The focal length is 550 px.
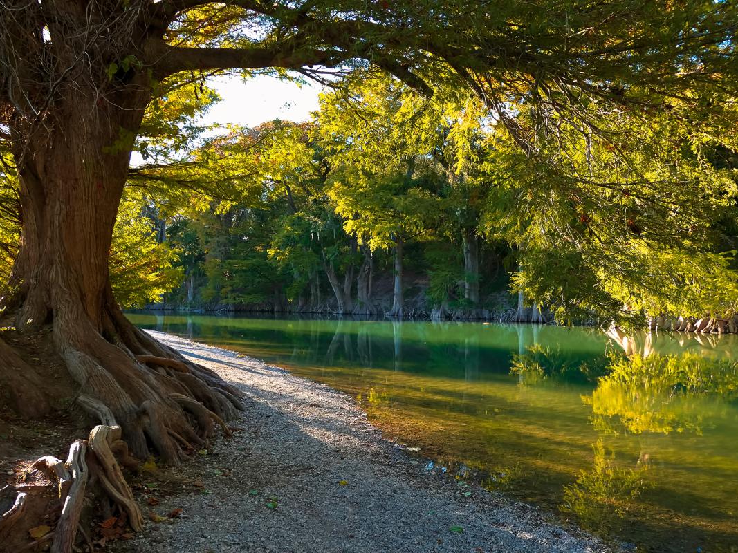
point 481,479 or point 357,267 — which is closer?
point 481,479

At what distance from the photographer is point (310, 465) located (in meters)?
6.08

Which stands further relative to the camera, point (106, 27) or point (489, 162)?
point (489, 162)

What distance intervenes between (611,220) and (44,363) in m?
6.14

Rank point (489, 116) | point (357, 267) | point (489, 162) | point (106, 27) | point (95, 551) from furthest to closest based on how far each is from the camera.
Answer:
point (357, 267) → point (489, 162) → point (489, 116) → point (106, 27) → point (95, 551)

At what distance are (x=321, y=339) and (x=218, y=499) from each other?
19876 mm

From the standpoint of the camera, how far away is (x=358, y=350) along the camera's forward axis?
1988 centimetres

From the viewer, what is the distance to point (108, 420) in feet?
16.5

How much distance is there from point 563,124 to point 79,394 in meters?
6.71

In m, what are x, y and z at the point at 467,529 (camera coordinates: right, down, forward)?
(0.84, 2.15, 4.69)

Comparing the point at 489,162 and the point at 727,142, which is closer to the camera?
the point at 727,142

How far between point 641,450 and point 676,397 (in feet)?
15.5

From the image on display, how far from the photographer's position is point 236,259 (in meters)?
48.1

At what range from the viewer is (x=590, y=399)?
11019 mm

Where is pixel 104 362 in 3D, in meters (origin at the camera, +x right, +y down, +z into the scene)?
(-2.86, 0.93, 5.99)

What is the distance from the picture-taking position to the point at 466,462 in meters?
6.72

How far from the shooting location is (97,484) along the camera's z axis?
4050mm

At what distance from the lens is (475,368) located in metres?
15.4

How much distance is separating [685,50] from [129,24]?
18.1 feet

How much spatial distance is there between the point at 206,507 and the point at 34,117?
169 inches

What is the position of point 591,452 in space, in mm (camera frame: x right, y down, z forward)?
(2967, 2351, 7324)

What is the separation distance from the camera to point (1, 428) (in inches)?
181

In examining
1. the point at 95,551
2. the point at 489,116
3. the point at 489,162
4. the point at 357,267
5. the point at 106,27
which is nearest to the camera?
the point at 95,551
